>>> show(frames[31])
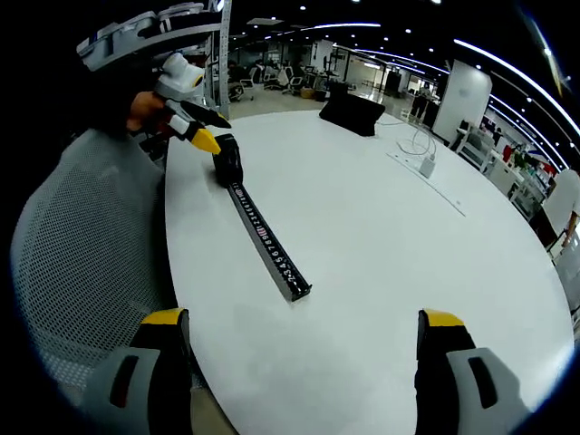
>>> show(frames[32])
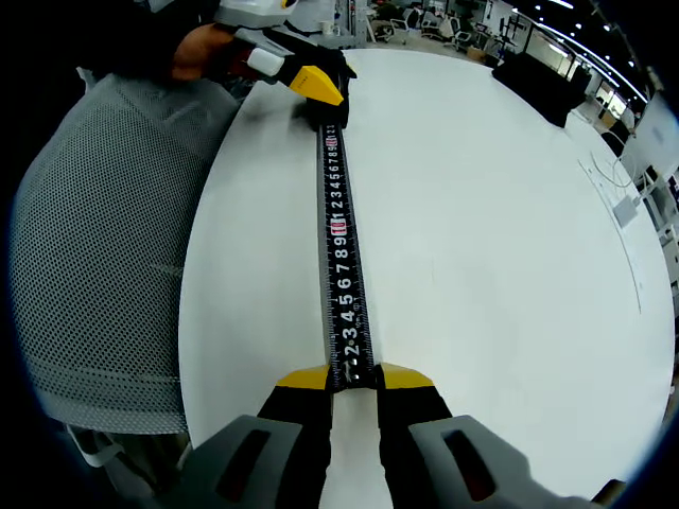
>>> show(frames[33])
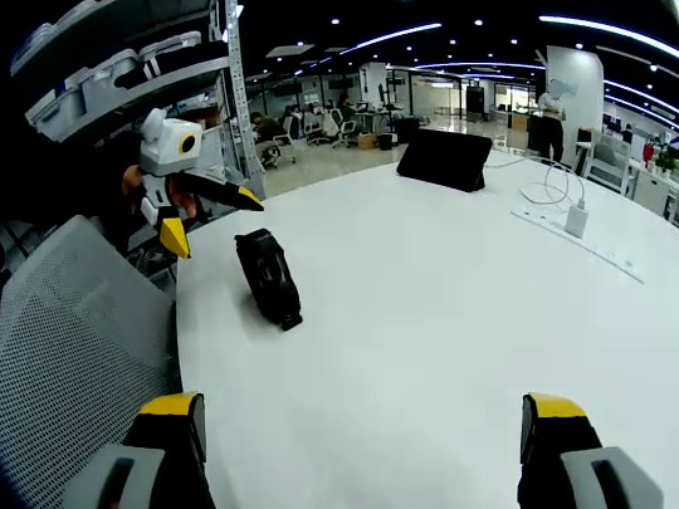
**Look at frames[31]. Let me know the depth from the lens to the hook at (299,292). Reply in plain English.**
Estimated at 19.9 centimeters.

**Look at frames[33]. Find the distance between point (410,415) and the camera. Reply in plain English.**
17.4 centimeters, roughly.

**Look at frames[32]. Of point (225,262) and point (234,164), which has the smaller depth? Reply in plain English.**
Point (225,262), I think.

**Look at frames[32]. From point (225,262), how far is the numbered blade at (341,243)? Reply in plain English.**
The distance is about 9.4 centimeters.

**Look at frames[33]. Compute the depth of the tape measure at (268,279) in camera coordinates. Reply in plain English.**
Close to 26.4 centimeters.

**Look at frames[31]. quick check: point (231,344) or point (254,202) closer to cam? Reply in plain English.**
Point (231,344).

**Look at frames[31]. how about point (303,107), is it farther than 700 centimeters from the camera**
no

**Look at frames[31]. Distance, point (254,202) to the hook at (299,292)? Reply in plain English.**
Close to 17.7 centimeters.

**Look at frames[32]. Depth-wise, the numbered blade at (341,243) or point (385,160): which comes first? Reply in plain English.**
I'd say the numbered blade at (341,243).

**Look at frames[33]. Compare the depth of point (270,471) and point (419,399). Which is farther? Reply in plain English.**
Point (419,399) sits farther back.

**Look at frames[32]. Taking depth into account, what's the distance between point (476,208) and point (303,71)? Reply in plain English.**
Estimated: 19.0 centimeters.

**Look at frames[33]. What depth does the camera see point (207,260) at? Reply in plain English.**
Approximately 42.9 centimeters.

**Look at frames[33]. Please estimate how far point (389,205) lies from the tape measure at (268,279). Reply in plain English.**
Roughly 32.4 centimeters in a straight line.

